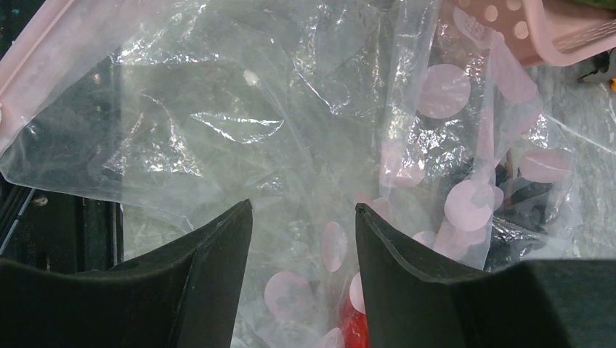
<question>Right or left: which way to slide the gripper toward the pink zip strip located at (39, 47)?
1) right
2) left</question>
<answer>2</answer>
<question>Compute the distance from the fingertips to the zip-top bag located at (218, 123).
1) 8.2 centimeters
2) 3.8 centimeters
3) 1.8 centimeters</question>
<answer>1</answer>
